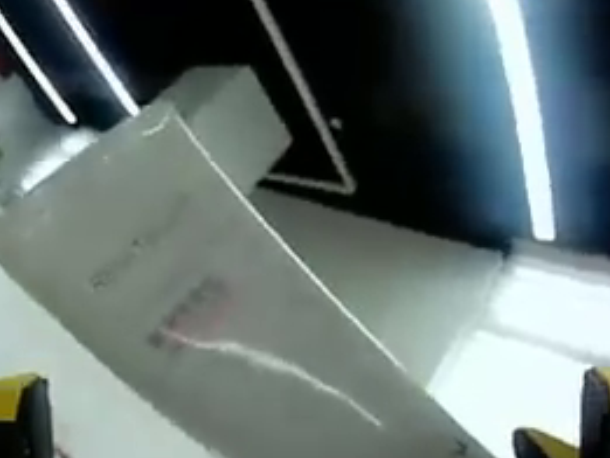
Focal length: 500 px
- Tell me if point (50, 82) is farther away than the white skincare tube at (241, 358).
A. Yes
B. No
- A
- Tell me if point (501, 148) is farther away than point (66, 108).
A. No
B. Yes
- A
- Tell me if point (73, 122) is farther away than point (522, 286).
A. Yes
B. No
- A
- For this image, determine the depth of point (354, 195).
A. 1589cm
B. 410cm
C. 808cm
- B
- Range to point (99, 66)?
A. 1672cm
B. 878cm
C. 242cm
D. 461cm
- D
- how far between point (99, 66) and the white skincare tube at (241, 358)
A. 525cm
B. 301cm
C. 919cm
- A
